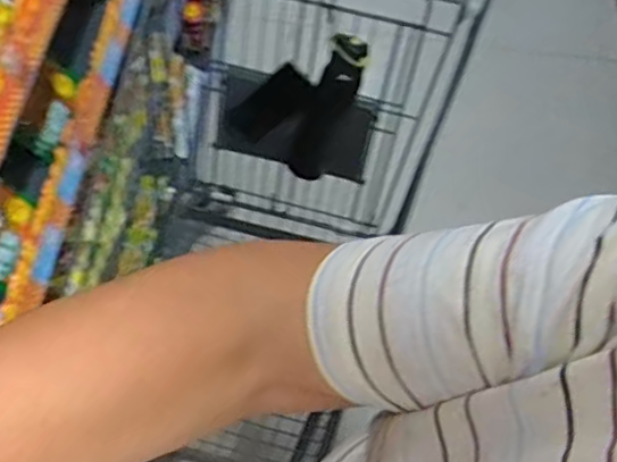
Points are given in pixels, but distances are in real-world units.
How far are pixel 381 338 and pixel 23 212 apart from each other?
72.1cm

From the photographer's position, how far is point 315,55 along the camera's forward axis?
1025 millimetres

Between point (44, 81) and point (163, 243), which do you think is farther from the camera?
point (163, 243)

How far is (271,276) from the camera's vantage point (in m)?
0.304

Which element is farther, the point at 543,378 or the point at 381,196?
the point at 381,196

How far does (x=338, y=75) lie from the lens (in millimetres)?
1033

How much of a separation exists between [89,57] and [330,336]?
87.0 cm

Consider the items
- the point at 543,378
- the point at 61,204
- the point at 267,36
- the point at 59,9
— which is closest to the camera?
the point at 543,378

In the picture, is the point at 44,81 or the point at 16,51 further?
the point at 44,81

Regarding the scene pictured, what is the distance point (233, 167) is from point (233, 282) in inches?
36.02

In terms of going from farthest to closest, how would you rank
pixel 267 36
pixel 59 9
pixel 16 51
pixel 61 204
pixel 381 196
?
pixel 381 196, pixel 267 36, pixel 61 204, pixel 59 9, pixel 16 51

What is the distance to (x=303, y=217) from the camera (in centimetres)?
124.3

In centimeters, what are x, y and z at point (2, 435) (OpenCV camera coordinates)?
(-10.7, 7.2, 22.9)

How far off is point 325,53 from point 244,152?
0.782ft

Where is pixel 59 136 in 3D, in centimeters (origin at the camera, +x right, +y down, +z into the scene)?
(-35.1, -13.3, 92.9)

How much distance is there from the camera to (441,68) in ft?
3.481

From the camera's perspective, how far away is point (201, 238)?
4.036 feet

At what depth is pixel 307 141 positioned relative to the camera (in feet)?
3.814

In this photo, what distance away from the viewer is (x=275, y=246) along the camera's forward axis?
0.311 m

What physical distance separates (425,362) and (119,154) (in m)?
1.196

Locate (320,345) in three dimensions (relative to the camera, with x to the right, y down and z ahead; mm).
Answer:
(5, 49, 280)

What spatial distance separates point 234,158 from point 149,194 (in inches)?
12.95

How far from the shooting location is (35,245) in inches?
34.03
